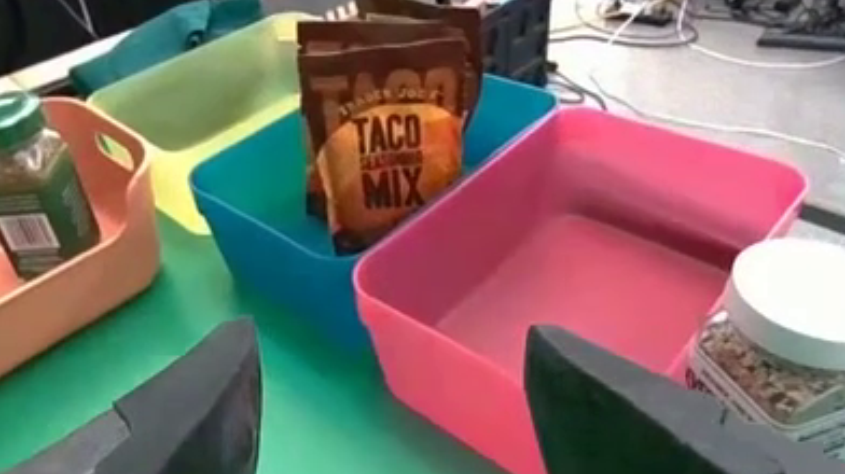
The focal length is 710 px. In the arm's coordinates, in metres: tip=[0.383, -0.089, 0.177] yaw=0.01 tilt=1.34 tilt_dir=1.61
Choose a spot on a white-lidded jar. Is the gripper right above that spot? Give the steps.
White-lidded jar: at (800, 337)
Spot straight below the gripper: below the picture
Gap right in the picture ≈ 0.109 m
Gap up in the picture ≈ 0.063 m
Picture right, in the arm's axes = (cos(yaw), sin(yaw)) = (cos(0.01), sin(0.01)) = (1.000, 0.010)
Picture up, in the arm's axes = (-sin(yaw), cos(yaw)) = (-0.010, 1.000)
Move = gap right × picture right + gap up × picture up = 0.109 × (1.000, 0.010) + 0.063 × (-0.010, 1.000) = (0.108, 0.064) m
New position = tip + move = (0.383, -0.089) + (0.108, 0.064) = (0.491, -0.025) m
Distance to move = √(0.108² + 0.064²) = 0.126 m
Lined up (within 0.02 m)? 0.126 ≥ 0.02, so no
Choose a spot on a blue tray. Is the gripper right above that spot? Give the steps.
Blue tray: at (272, 240)
Spot straight below the gripper: below the picture
Gap right in the picture ≈ -0.056 m
Gap up in the picture ≈ 0.192 m
Picture right, in the arm's axes = (cos(yaw), sin(yaw)) = (cos(0.01), sin(0.01)) = (1.000, 0.010)
Picture up, in the arm's axes = (-sin(yaw), cos(yaw)) = (-0.010, 1.000)
Move = gap right × picture right + gap up × picture up = -0.056 × (1.000, 0.010) + 0.192 × (-0.010, 1.000) = (-0.058, 0.191) m
New position = tip + move = (0.383, -0.089) + (-0.058, 0.191) = (0.325, 0.102) m
Distance to move = √((-0.058)² + 0.191²) = 0.200 m
Lined up (within 0.02 m)? 0.200 ≥ 0.02, so no
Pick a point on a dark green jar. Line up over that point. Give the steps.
Dark green jar: at (24, 175)
Spot straight below the gripper: below the picture
Gap right in the picture ≈ -0.186 m
Gap up in the picture ≈ 0.237 m
Picture right, in the arm's axes = (cos(yaw), sin(yaw)) = (cos(0.01), sin(0.01)) = (1.000, 0.010)
Picture up, in the arm's axes = (-sin(yaw), cos(yaw)) = (-0.010, 1.000)
Move = gap right × picture right + gap up × picture up = -0.186 × (1.000, 0.010) + 0.237 × (-0.010, 1.000) = (-0.188, 0.235) m
New position = tip + move = (0.383, -0.089) + (-0.188, 0.235) = (0.195, 0.146) m
Distance to move = √((-0.188)² + 0.235²) = 0.301 m
Lined up before the move (within 0.02 m)? 0.301 ≥ 0.02, so no
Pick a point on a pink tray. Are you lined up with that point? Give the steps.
Pink tray: at (585, 240)
Spot straight below the gripper: below the picture
Gap right in the picture ≈ 0.106 m
Gap up in the picture ≈ 0.243 m
Picture right, in the arm's axes = (cos(yaw), sin(yaw)) = (cos(0.01), sin(0.01)) = (1.000, 0.010)
Picture up, in the arm's axes = (-sin(yaw), cos(yaw)) = (-0.010, 1.000)
Move = gap right × picture right + gap up × picture up = 0.106 × (1.000, 0.010) + 0.243 × (-0.010, 1.000) = (0.104, 0.244) m
New position = tip + move = (0.383, -0.089) + (0.104, 0.244) = (0.487, 0.155) m
Distance to move = √(0.104² + 0.244²) = 0.265 m
Lined up (within 0.02 m)? 0.265 ≥ 0.02, so no
